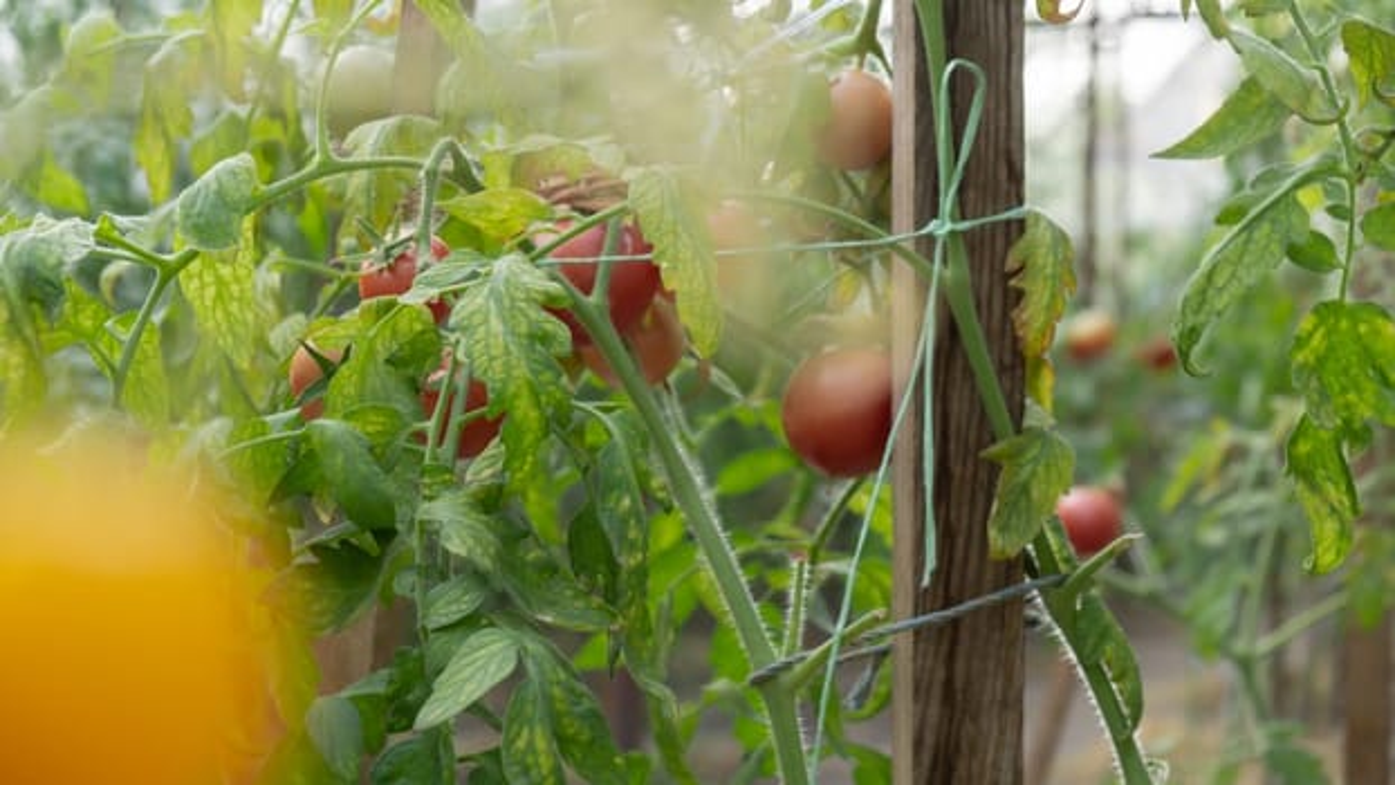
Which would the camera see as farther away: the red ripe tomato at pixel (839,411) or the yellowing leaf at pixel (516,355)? The red ripe tomato
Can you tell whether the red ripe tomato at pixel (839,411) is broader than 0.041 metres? Yes
